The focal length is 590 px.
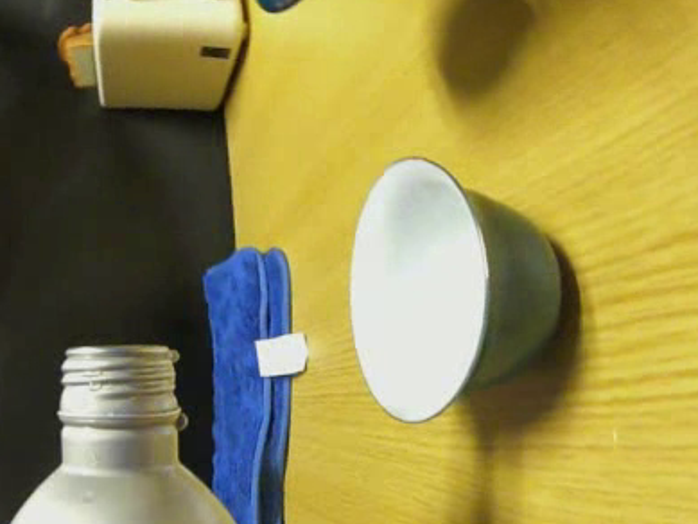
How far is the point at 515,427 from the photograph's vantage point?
0.17 m

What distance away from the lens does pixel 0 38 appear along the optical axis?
0.53 metres

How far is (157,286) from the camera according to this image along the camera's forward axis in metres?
0.51

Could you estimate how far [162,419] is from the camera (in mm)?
108

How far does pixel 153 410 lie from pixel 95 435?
13 mm

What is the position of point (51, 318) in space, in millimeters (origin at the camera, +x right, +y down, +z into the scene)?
(-259, 52, 451)

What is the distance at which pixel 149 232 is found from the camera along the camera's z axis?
20.83 inches

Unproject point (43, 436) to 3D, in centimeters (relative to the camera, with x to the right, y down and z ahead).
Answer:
(-25.0, 16.5, 40.7)

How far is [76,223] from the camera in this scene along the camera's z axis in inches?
19.56

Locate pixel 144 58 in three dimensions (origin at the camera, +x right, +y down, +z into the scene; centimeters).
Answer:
(-17.6, -23.3, 50.7)

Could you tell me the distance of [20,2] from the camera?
0.53 meters

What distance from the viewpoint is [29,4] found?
53.9 cm

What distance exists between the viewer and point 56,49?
559mm

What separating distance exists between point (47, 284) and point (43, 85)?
0.26 m
